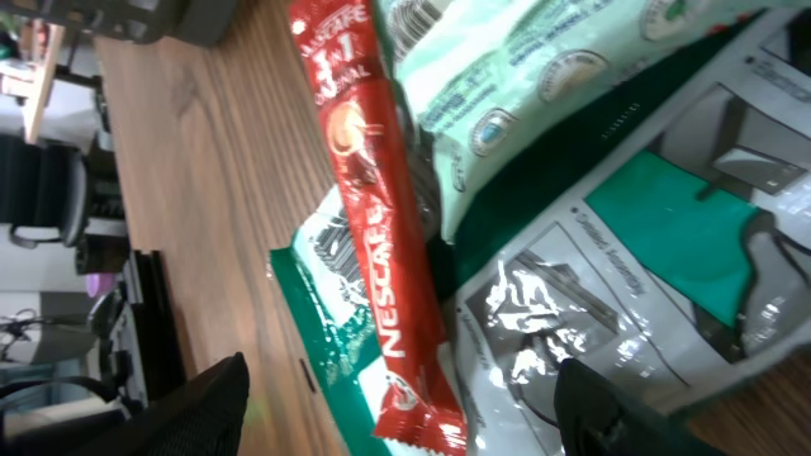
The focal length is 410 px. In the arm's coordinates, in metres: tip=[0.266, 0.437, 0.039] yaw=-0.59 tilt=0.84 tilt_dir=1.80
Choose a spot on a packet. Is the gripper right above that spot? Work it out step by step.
Packet: at (421, 419)
Going straight down, the gripper lands at: (475, 355)
Offset right in the picture ≈ -0.014 m
Offset up in the picture ≈ -0.019 m
Picture right, in the arm's axes = (cos(yaw), sin(yaw)) = (cos(-0.59), sin(-0.59)) = (0.831, -0.556)
Picture up, in the arm's axes = (-sin(yaw), cos(yaw)) = (0.556, 0.831)
Move = offset right * picture right + offset up * picture up = -0.014 * (0.831, -0.556) + (-0.019) * (0.556, 0.831) = (-0.022, -0.008) m
New position = tip + move = (0.266, 0.437) + (-0.022, -0.008) = (0.244, 0.429) m
Length of the move = sqrt((-0.022)^2 + (-0.008)^2) = 0.023 m
Lined up (within 0.02 m)? 0.023 >= 0.02, so no
